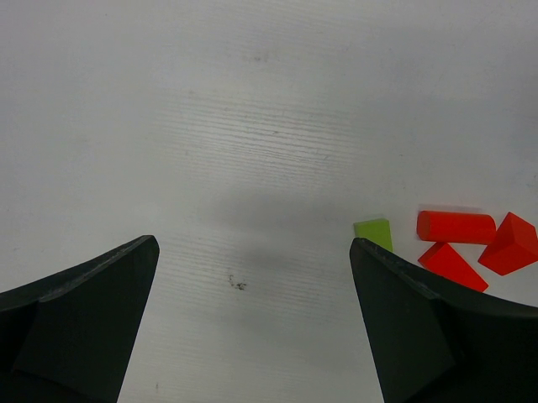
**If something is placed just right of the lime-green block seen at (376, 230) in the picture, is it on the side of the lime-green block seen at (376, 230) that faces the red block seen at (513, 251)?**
yes

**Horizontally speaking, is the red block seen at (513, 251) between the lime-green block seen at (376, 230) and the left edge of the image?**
no

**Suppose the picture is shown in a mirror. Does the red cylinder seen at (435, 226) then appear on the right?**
no

